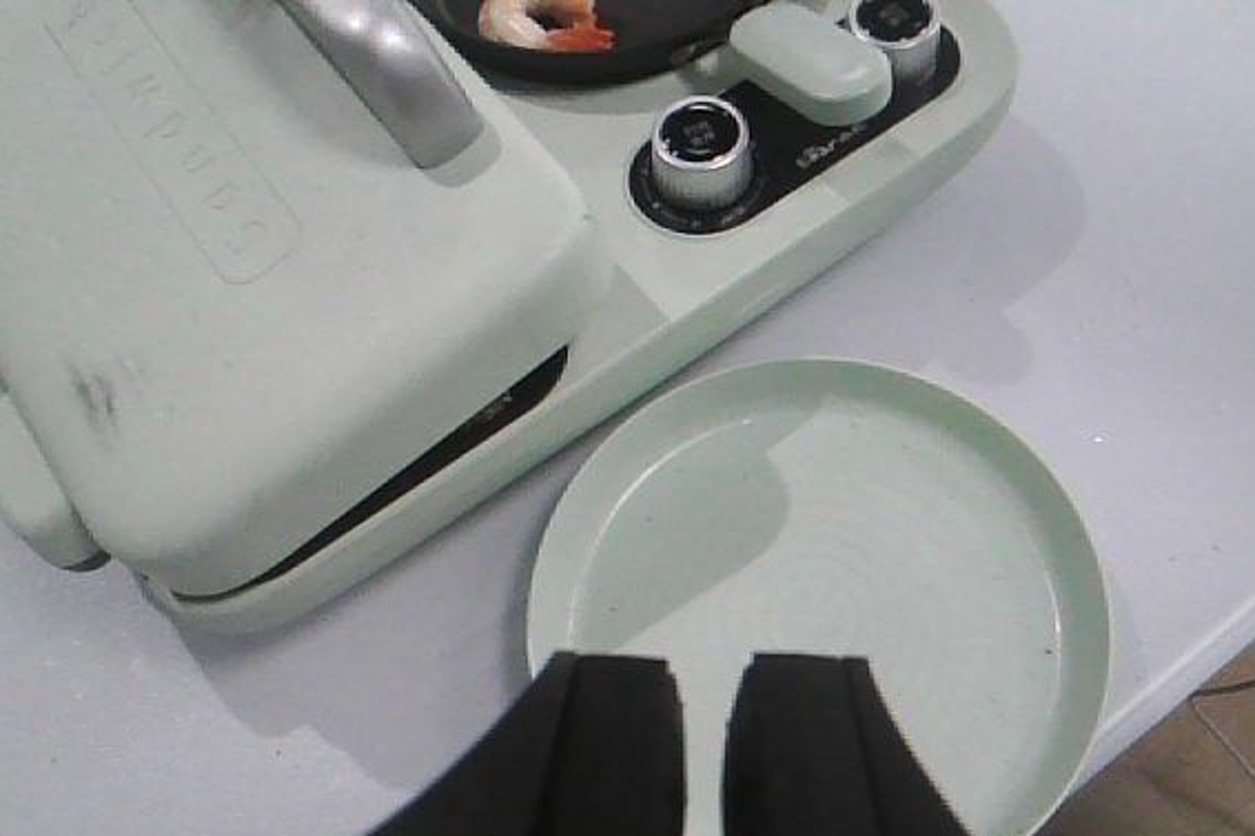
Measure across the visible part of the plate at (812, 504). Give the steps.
Actual size ≈ 18.6 cm
Edge pixels: (528, 651), (1103, 586)
Size in pixels = √((1103 - 528)² + (651 - 586)²) = 579 px
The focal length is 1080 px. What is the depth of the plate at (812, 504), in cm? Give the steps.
Depth = focal length × actual size / size in pixels = 1080 × 18.6 / 579 = 34.7 cm
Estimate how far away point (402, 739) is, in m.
0.357
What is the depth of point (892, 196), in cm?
38.3
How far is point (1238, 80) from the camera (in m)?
0.460
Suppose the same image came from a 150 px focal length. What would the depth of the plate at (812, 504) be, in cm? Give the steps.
Depth = focal length × actual size / size in pixels = 150 × 18.6 / 579 = 4.8 cm
